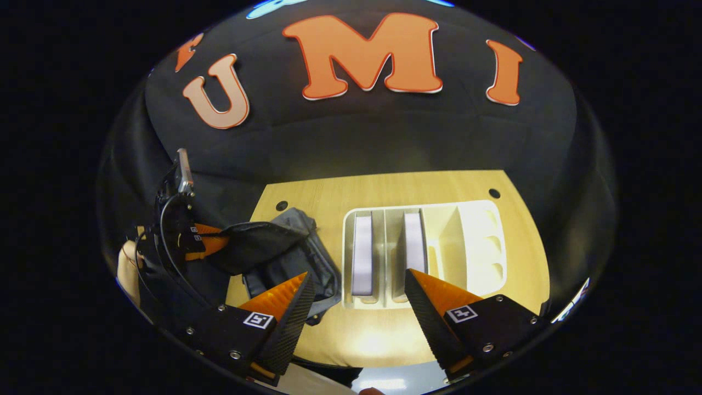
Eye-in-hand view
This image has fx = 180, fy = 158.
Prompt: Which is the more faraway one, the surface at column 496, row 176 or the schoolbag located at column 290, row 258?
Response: The surface at column 496, row 176

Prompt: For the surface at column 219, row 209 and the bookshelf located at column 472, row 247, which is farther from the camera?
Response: The surface at column 219, row 209

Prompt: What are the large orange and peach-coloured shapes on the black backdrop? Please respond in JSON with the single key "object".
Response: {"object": "letters"}

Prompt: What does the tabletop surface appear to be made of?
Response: The tabletop appears to be made of light-coloured wood or a wood-effect material.

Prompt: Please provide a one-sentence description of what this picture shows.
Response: A wide-angle view from a gripper shows a tabletop with a dark bag and a pale compartmented holder containing two upright, book-like items, in front of a black cloth bearing large letters.

